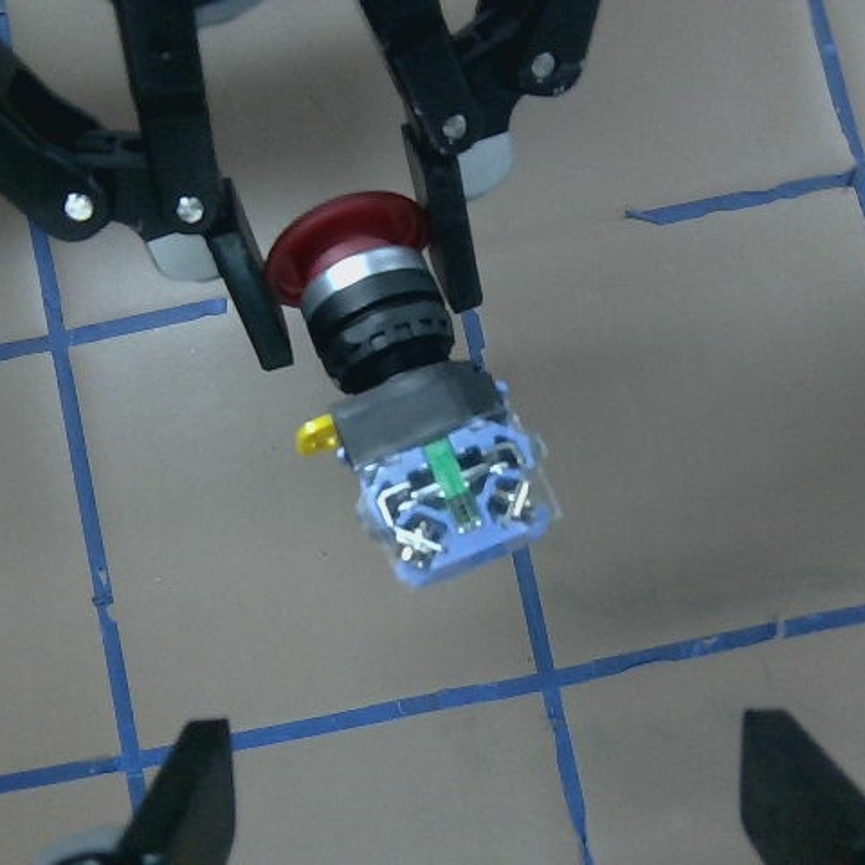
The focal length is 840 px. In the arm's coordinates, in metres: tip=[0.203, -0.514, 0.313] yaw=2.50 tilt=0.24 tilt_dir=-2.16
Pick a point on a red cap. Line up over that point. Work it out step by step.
Red cap: at (354, 224)
Spot straight below the gripper: (452, 605)
Error right in the picture ≈ -0.025 m
Error up in the picture ≈ 0.106 m
Picture right, in the arm's axes = (cos(yaw), sin(yaw)) = (cos(2.50), sin(2.50)) = (-0.801, 0.598)
Picture up, in the arm's axes = (-sin(yaw), cos(yaw)) = (-0.598, -0.801)
Move = error right × picture right + error up × picture up = -0.025 × (-0.801, 0.598) + 0.106 × (-0.598, -0.801) = (-0.043, -0.100) m
Target = tip + move = (0.203, -0.514) + (-0.043, -0.100) = (0.160, -0.614) m
Distance to move = √((-0.043)² + (-0.100)²) = 0.109 m
Lined up to begin with (within 0.02 m)? 0.109 ≥ 0.02, so no
